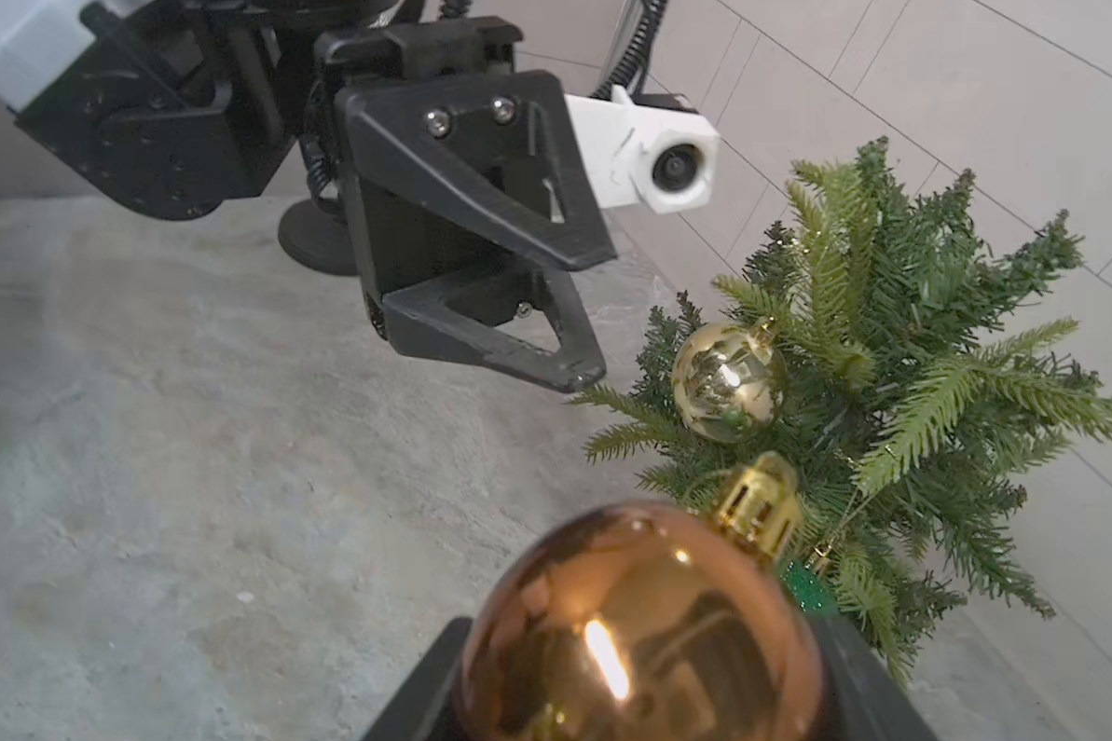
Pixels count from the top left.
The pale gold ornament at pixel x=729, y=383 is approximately 5 cm in width.
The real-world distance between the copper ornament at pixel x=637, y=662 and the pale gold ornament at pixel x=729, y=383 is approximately 23 cm.
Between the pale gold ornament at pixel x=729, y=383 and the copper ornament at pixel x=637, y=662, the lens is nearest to the copper ornament.
